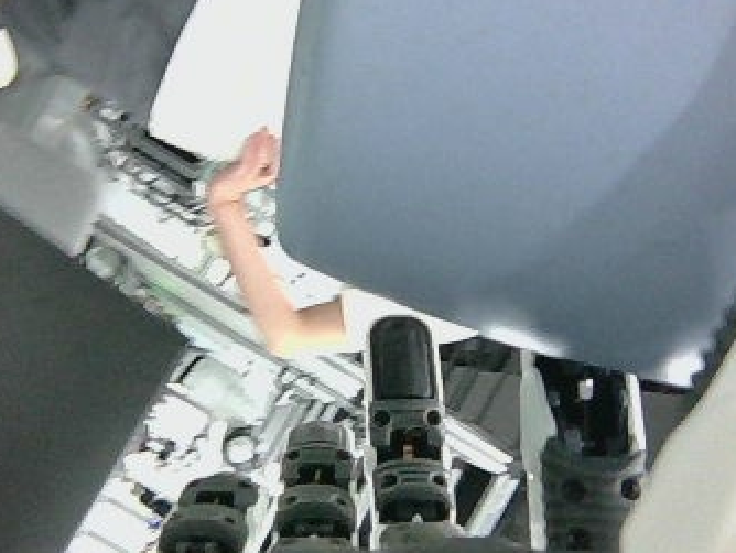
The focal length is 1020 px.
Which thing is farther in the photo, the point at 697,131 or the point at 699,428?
the point at 697,131

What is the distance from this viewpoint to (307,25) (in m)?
0.12

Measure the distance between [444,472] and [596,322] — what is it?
0.325ft

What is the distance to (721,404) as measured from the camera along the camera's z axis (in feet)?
0.26

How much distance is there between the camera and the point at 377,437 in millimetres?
220

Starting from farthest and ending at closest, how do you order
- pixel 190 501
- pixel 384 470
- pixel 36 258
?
pixel 36 258 → pixel 384 470 → pixel 190 501

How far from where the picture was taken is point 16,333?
55.8 cm

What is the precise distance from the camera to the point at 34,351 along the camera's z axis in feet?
1.83

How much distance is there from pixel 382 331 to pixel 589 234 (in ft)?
0.42

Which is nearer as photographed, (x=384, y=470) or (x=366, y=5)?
(x=366, y=5)

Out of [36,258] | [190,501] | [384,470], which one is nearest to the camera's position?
[190,501]

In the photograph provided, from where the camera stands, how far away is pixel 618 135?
0.11 metres

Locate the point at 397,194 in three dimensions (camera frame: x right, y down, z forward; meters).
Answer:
(0.003, -0.009, 0.117)

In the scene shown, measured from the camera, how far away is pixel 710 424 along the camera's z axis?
7.9cm

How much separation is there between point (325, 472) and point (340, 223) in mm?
102

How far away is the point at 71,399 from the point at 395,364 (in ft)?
1.24

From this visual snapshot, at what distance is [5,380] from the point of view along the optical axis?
1.860 feet

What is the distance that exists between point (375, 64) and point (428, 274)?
0.03m

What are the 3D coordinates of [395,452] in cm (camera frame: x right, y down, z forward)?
(0.6, 3.8, 22.0)

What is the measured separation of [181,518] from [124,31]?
135.3 centimetres

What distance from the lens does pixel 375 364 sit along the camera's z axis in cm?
23.2

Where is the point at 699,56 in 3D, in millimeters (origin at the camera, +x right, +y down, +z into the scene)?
(33, -22, 104)

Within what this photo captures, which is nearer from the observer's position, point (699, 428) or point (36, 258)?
point (699, 428)
